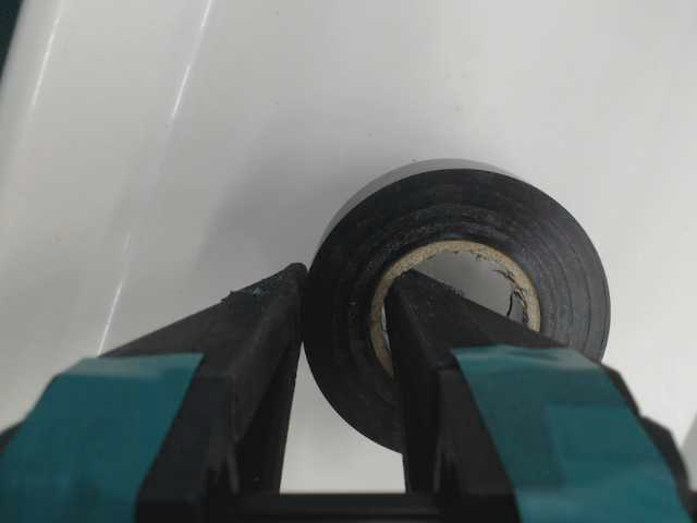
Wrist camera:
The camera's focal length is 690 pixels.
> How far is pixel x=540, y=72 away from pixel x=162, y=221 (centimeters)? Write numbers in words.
Eleven centimetres
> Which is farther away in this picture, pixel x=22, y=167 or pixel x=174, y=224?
Pixel x=174, y=224
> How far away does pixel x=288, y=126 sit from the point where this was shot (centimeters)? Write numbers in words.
Eighteen centimetres
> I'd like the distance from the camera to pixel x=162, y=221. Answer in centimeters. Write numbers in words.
Nineteen centimetres
